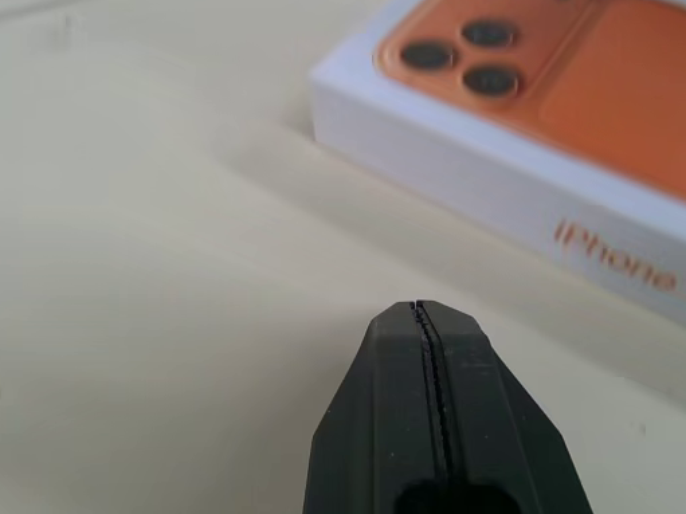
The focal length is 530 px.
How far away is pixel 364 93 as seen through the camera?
12.7 centimetres

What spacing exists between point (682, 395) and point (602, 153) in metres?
0.054

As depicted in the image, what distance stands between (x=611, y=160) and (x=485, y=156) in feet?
0.088

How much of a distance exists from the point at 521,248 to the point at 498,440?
0.250ft

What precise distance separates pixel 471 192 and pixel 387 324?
2.22 inches

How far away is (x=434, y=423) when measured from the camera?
0.061 m

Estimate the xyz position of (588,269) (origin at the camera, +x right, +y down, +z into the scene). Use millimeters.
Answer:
(57, 3, 119)

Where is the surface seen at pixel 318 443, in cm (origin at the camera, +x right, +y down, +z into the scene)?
(-0.3, 2.3, 6.5)

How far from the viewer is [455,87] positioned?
4.94 inches

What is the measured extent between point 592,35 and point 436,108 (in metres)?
0.050

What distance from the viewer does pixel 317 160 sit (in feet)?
0.501

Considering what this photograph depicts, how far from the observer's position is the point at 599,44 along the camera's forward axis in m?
0.133

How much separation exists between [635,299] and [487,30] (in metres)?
0.077

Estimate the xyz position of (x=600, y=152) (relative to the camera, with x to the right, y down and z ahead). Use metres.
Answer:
(0.056, -0.023, 0.113)

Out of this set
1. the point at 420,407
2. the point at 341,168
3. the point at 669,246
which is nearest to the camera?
the point at 420,407

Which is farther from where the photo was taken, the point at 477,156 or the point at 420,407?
the point at 477,156

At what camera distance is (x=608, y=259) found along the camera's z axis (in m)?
0.114

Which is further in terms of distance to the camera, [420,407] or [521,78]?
[521,78]

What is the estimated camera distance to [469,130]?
0.118 m

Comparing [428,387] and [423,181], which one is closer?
[428,387]

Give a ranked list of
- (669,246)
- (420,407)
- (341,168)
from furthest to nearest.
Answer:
(341,168), (669,246), (420,407)

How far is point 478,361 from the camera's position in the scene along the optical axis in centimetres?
7.0

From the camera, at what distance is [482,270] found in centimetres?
12.4
